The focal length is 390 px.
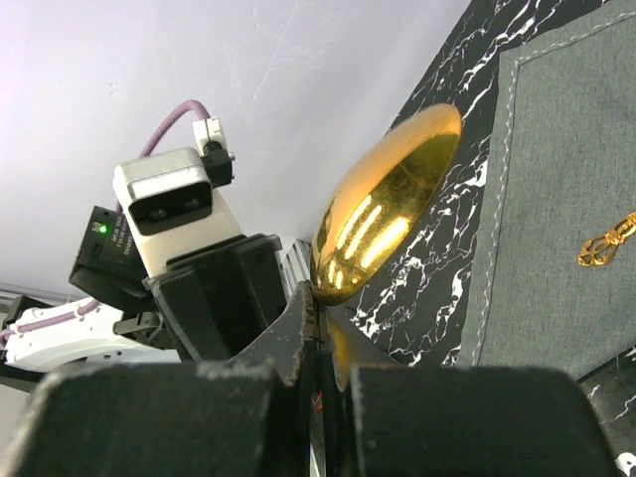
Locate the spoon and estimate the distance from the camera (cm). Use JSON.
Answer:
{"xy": [387, 214], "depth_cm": 11.3}

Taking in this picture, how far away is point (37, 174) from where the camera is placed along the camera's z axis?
0.63 m

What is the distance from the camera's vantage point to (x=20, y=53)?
528mm

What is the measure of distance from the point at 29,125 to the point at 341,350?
0.70 metres

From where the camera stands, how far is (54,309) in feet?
1.35

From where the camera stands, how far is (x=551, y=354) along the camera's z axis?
338mm

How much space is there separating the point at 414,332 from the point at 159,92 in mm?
520

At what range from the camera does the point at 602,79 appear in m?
0.37

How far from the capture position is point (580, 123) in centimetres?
37.9

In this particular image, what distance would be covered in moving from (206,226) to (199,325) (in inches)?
2.34

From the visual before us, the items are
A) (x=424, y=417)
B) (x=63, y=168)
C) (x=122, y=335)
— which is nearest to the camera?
(x=424, y=417)

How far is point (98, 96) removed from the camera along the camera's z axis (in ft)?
1.91

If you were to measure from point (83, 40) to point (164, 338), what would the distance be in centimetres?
45.4

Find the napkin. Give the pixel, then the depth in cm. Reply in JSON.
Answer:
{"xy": [556, 219], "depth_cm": 37.4}

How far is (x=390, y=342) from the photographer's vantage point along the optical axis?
52.1cm

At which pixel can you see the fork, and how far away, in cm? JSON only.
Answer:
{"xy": [606, 242], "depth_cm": 33.0}

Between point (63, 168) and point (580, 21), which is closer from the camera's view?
point (580, 21)

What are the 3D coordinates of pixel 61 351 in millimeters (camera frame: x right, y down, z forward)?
(-266, 111, 392)

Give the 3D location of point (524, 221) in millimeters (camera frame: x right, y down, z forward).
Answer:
(210, -22, 402)

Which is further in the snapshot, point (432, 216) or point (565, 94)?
point (432, 216)
